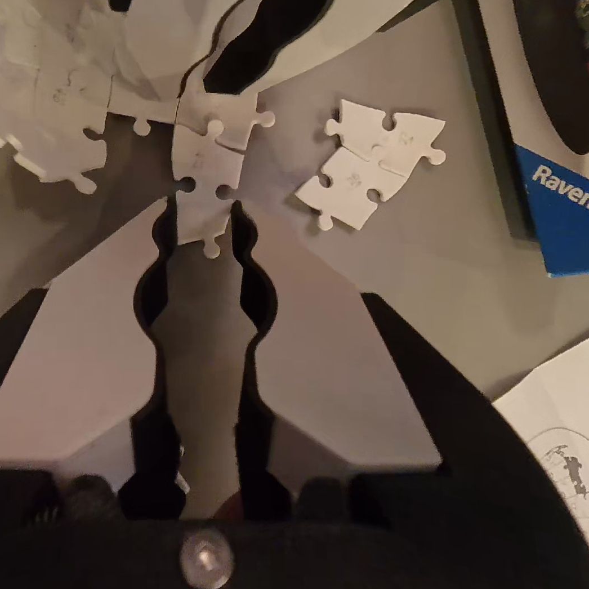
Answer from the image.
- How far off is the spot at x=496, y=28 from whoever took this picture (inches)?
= 7
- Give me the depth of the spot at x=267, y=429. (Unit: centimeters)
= 7
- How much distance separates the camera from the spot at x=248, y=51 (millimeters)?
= 123
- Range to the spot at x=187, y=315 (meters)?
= 0.15
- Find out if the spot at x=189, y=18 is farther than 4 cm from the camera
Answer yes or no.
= yes
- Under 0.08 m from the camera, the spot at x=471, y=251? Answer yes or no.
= no
